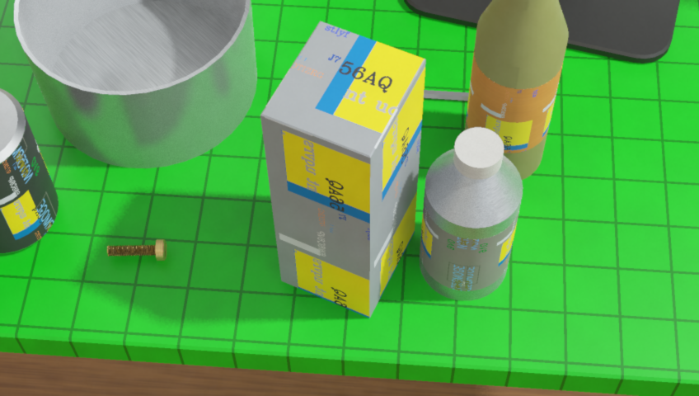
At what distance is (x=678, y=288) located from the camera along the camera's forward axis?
844mm

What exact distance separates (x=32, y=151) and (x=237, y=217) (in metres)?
0.155

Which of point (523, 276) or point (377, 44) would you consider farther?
point (523, 276)

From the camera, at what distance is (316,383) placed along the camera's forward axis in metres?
1.655

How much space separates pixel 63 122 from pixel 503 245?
338 mm

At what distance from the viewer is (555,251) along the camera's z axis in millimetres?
861

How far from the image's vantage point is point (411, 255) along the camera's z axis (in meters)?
0.861

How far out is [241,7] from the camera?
92.5cm

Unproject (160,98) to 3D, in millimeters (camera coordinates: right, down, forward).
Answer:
(-131, -69, 832)

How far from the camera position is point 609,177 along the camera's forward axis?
89.4 centimetres

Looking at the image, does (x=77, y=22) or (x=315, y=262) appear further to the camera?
(x=77, y=22)

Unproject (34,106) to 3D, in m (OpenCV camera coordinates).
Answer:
(-0.245, -0.071, 0.935)

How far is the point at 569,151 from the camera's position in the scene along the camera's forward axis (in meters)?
0.907

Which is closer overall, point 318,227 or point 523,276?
point 318,227

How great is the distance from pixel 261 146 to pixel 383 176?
0.719 feet

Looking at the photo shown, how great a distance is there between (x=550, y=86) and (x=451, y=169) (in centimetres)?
10.5

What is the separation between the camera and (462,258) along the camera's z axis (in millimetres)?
791
